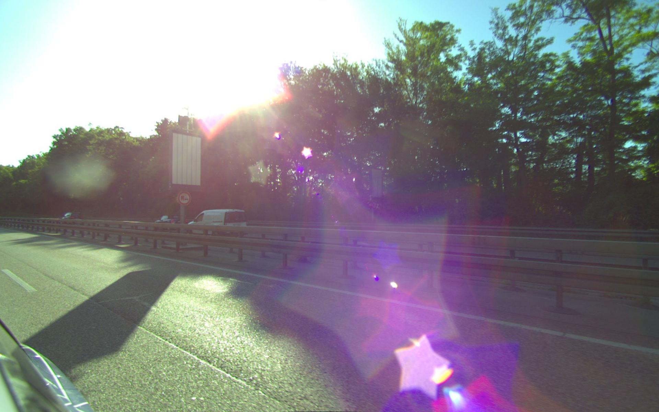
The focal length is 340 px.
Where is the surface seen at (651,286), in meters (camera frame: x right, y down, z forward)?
(3.96, 0.96, 4.15)

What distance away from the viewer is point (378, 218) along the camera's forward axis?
25.9 m

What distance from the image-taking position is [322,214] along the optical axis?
29537mm

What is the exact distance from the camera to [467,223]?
67.6ft

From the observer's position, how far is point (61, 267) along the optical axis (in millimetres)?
9542

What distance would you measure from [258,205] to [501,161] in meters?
22.3

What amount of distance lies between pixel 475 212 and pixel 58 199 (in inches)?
3618

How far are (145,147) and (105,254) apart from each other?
157ft

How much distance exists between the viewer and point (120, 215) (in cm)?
5732

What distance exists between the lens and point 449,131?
22.0 metres

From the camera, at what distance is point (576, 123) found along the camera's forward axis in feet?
57.6

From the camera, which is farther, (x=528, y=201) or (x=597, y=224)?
(x=528, y=201)

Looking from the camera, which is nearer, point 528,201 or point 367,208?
point 528,201

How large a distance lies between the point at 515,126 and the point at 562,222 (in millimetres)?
6008

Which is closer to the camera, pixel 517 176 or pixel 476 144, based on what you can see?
pixel 476 144

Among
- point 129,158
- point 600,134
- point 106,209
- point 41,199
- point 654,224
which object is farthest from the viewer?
point 41,199

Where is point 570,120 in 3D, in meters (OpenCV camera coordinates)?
(12.79, -4.27, 17.82)

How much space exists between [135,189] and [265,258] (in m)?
46.4

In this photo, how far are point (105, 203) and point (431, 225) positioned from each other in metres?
54.5

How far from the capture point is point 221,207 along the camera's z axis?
130 feet

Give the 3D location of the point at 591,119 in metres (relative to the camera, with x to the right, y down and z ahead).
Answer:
(14.82, -4.61, 18.99)

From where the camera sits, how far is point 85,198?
57.6 meters

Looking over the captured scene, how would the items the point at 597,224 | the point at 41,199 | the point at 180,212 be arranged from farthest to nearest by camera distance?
the point at 41,199, the point at 180,212, the point at 597,224
